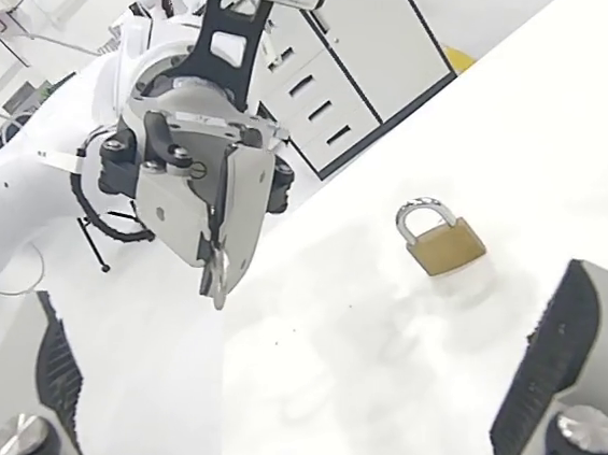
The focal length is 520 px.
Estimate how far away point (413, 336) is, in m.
0.35
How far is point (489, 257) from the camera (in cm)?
35.0
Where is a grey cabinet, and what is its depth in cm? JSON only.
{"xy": [328, 91], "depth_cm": 199.5}
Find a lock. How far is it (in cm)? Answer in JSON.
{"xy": [441, 244], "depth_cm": 35.9}
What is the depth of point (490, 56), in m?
0.53
